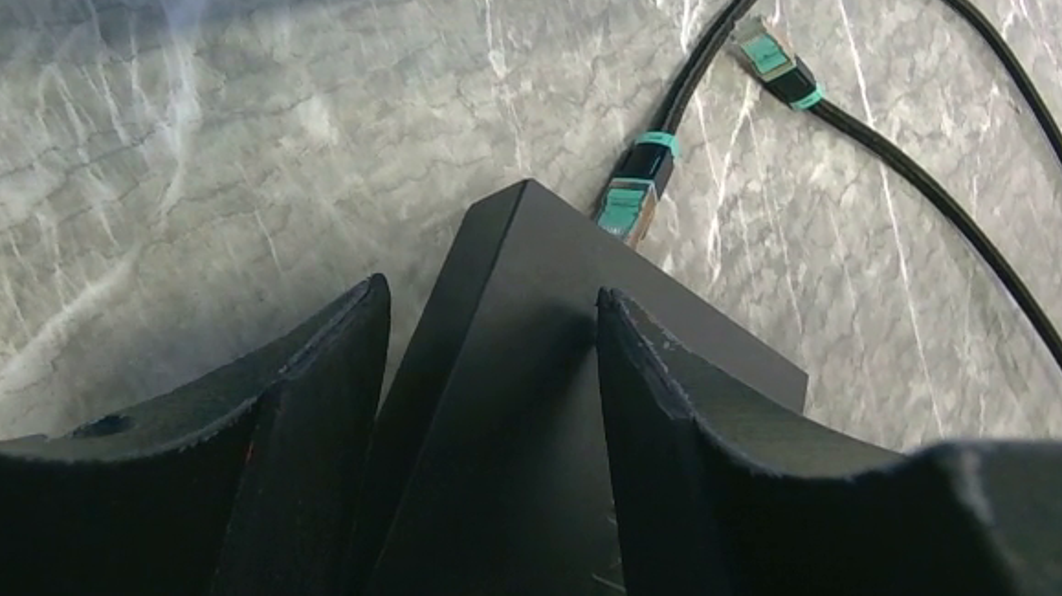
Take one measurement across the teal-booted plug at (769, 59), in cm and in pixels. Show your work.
Physical size ≈ 4.0 cm
Edges: (737, 27), (813, 104)
Size in pixels = √((813 - 737)² + (104 - 27)²) = 108 px
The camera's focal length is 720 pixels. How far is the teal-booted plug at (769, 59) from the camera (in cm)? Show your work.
Distance from the camera = focal length · physical size / size in pixels = 720 · 4.0 / 108 = 26.7 cm
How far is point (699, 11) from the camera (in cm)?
24.5
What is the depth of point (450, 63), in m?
0.181
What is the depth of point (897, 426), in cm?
25.2
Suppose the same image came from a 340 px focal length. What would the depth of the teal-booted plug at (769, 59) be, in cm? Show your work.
Distance from the camera = focal length · physical size / size in pixels = 340 · 4.0 / 108 = 12.6 cm
